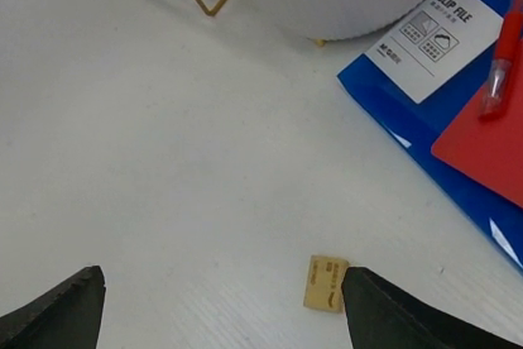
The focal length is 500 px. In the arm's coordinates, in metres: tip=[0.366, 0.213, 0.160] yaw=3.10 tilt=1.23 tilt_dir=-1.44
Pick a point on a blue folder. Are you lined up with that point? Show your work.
Blue folder: at (412, 128)
Where the gripper would land if lowered straight down: (352, 331)
Error right in the image ≈ 0.051 m
Error up in the image ≈ 0.118 m
Image right, in the arm's axes = (cos(yaw), sin(yaw)) = (cos(3.10), sin(3.10)) = (-0.999, 0.042)
Image up, in the arm's axes = (-sin(yaw), cos(yaw)) = (-0.042, -0.999)
Move = error right × image right + error up × image up = 0.051 × (-0.999, 0.042) + 0.118 × (-0.042, -0.999) = (-0.056, -0.116) m
New position = tip + move = (0.366, 0.213) + (-0.056, -0.116) = (0.310, 0.097) m
Distance to move = √((-0.056)² + (-0.116)²) = 0.129 m
Lined up (within 0.02 m)? 0.129 ≥ 0.02, so no
